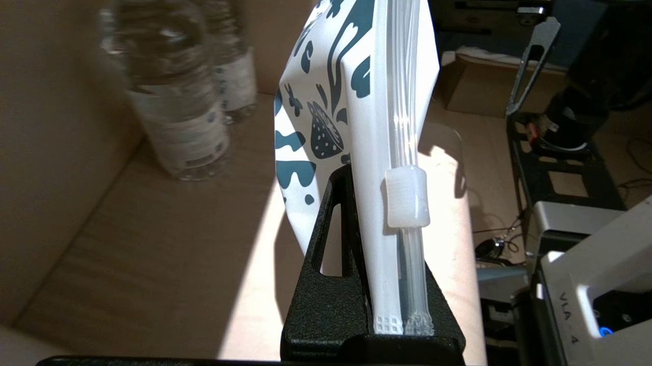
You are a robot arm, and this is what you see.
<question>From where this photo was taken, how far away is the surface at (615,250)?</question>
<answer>13.7 inches</answer>
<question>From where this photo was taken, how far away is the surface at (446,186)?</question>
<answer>13.9 inches</answer>
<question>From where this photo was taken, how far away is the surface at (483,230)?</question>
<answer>46.1 inches</answer>
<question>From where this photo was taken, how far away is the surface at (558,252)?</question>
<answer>18.0 inches</answer>
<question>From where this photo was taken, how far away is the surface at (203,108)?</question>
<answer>10.9 inches</answer>
